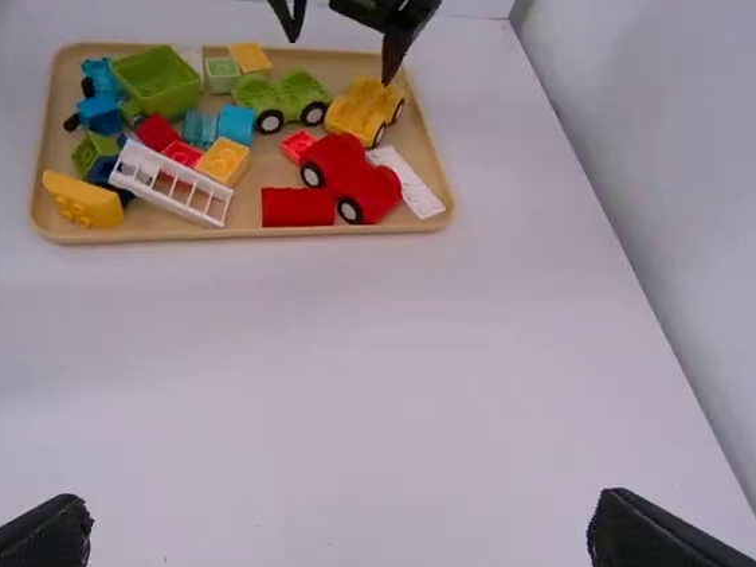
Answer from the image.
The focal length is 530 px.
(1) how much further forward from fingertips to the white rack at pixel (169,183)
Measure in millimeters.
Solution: approx. 395 millimeters
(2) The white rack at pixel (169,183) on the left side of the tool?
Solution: yes
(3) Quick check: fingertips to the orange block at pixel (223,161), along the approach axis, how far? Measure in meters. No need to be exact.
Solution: approx. 0.42 meters
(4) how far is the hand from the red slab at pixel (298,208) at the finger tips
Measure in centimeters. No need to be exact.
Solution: approx. 40 centimeters
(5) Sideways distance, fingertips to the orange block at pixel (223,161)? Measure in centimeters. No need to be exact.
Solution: left: 11 centimeters
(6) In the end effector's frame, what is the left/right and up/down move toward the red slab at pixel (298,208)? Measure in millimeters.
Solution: left: 39 millimeters and down: 35 millimeters
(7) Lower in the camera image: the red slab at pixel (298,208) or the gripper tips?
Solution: the gripper tips
